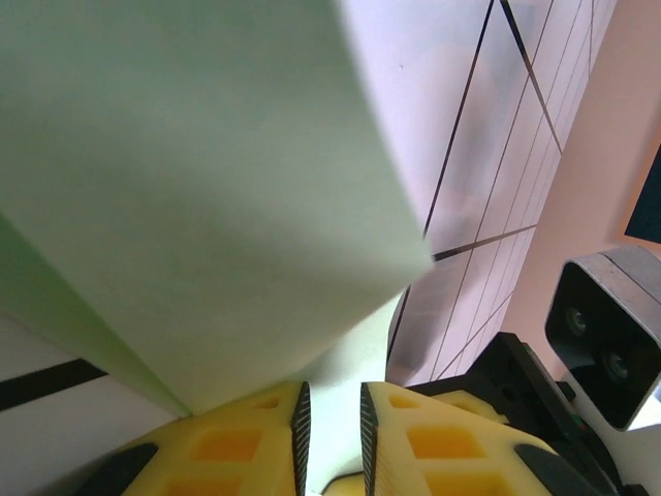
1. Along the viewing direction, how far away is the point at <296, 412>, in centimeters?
7.7 centimeters
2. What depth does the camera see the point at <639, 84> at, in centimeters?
55.8 centimeters
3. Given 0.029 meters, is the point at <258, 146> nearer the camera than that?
no
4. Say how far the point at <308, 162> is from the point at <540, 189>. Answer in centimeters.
46.4 centimeters
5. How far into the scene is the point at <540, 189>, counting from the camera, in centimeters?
46.5 centimeters
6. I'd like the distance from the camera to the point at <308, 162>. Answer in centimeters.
7.7 centimeters
